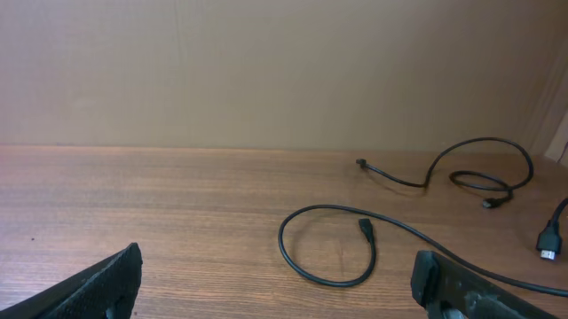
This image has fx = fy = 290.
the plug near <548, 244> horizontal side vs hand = right
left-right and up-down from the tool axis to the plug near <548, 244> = right by 0.330m, down by 0.172m
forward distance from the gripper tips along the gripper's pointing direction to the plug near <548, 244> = 0.208m
